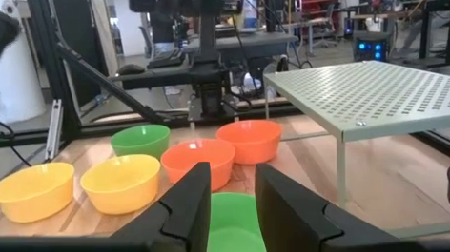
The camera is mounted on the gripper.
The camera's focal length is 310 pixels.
how far away is the yellow mini bowl near (113, 182) from the camera in this shot
Answer:
20.4 inches from the camera.
left/right distance from the fingertips to the yellow mini bowl near (113, 182)
Answer:
From here, 6.4 inches left.
From the gripper's perspective, how far above or below its aim is the yellow mini bowl near (113, 182)?
Answer:
Estimate: 8.6 inches down.
